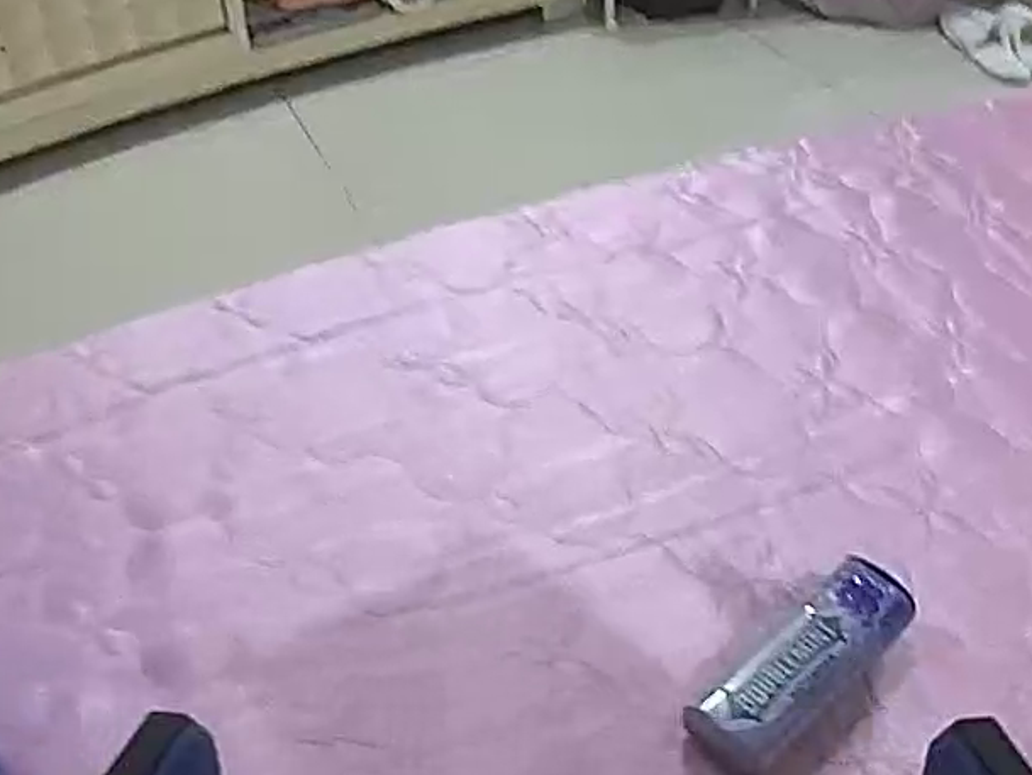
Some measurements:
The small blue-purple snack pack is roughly 0.031 m across.
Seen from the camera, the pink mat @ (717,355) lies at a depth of 0.413 m.
